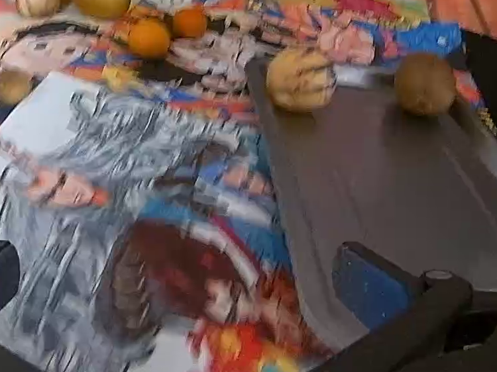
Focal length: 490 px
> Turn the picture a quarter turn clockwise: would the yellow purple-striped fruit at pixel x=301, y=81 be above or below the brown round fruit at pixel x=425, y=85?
Above
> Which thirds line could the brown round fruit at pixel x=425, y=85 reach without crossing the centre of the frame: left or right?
Right
